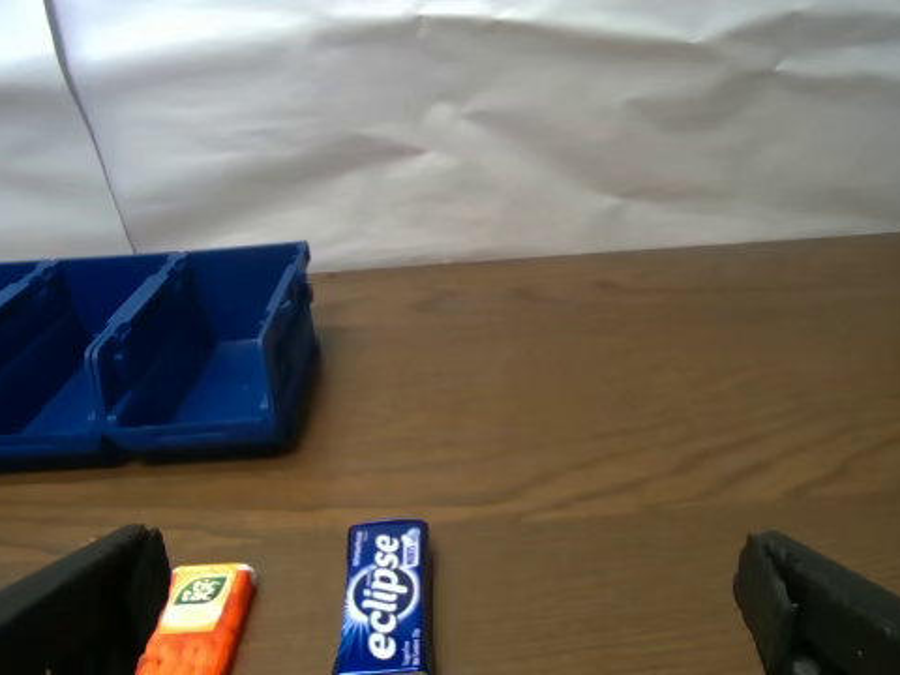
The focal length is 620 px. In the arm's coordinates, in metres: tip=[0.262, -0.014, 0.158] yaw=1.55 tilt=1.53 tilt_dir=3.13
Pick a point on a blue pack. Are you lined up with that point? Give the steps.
Blue pack: pixel (389, 589)
Going straight down, the gripper lands: below the picture
Error right in the picture ~ -0.041 m
Error up in the picture ~ 0.102 m
Picture right, in the arm's axes = (cos(yaw), sin(yaw)) = (cos(1.55), sin(1.55)) = (0.021, 1.000)
Picture up, in the arm's axes = (-sin(yaw), cos(yaw)) = (-1.000, 0.021)
Move = error right * picture right + error up * picture up = -0.041 * (0.021, 1.000) + 0.102 * (-1.000, 0.021) = (-0.103, -0.039) m
New position = tip + move = (0.262, -0.014) + (-0.103, -0.039) = (0.159, -0.053) m
Distance to move = sqrt((-0.103)**2 + (-0.039)**2) = 0.110 m
Lined up (within 0.02 m)? 0.110 >= 0.02, so no
